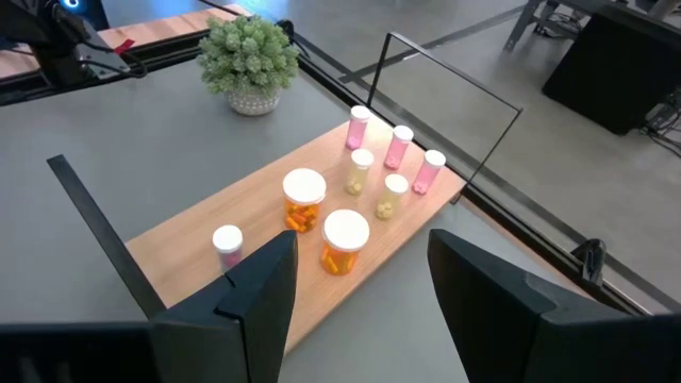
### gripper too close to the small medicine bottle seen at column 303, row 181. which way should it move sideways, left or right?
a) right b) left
a

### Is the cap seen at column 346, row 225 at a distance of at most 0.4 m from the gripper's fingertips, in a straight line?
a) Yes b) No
a

